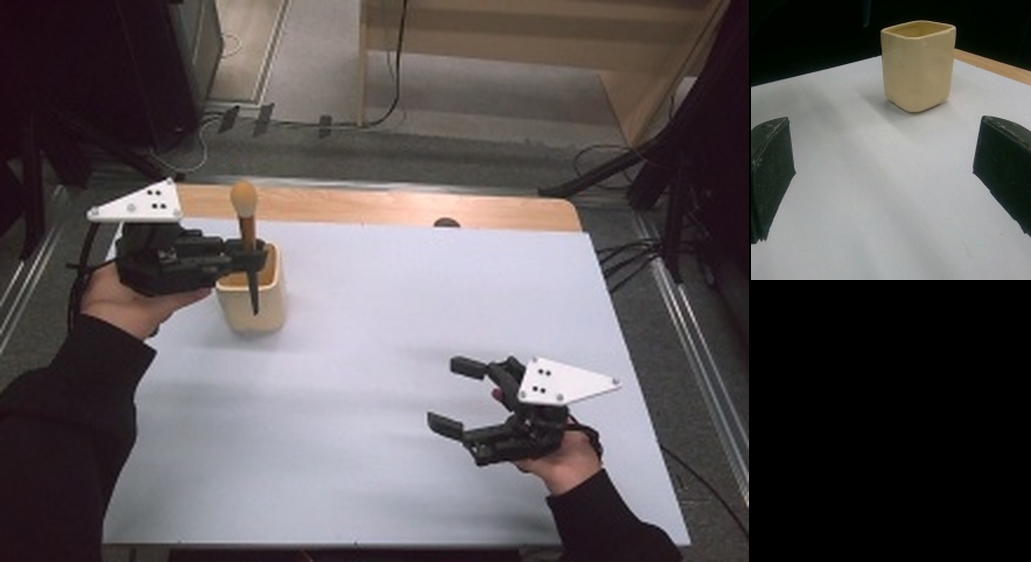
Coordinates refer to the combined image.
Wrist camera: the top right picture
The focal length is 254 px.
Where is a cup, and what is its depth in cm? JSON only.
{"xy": [919, 64], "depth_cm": 32.8}
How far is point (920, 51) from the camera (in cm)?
31.9
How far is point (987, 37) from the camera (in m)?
1.376
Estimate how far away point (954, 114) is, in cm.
36.8
